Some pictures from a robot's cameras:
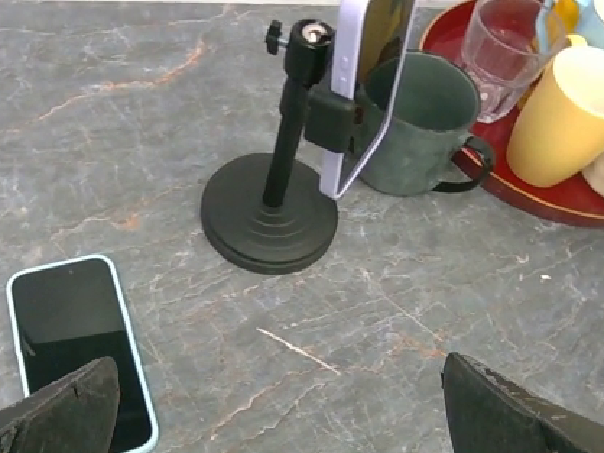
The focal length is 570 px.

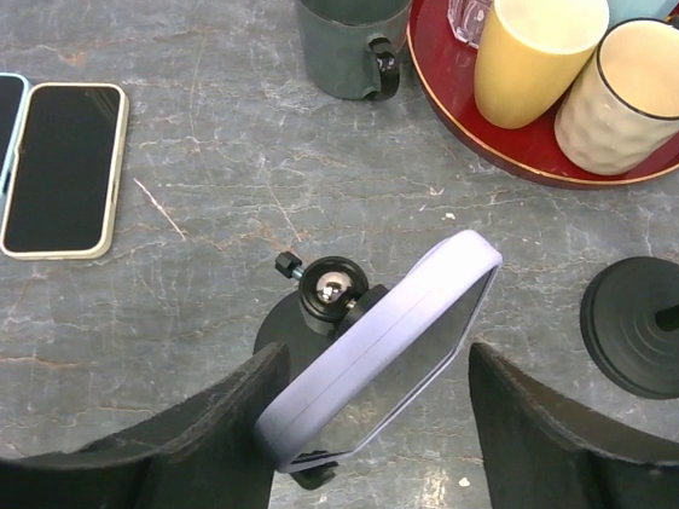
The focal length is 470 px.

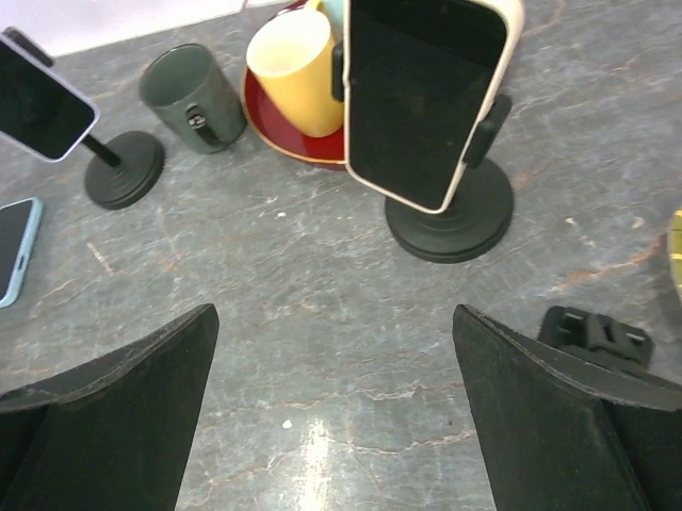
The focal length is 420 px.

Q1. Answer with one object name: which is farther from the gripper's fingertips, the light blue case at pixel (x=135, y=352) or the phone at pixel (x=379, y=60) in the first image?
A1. The light blue case

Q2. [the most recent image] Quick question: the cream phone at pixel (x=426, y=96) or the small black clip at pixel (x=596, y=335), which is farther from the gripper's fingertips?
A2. The small black clip

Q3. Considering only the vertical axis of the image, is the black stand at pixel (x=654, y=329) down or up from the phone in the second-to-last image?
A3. Down

